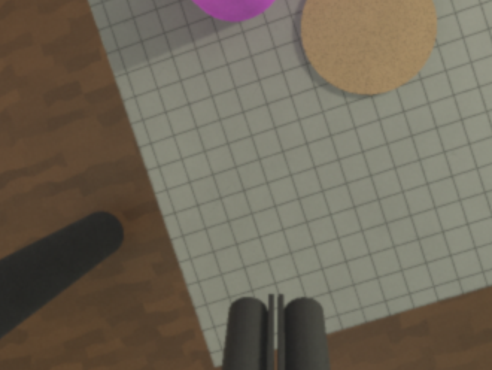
| fingertip plane to the coaster near (x=369, y=26) | 29 cm |
| Vertical direction from the tool axis to the coaster near (x=369, y=26) in wrist view | Up |
| tool-frame planar TCP move to the surface at (x=128, y=39) | Left 12 cm, up 2 cm |
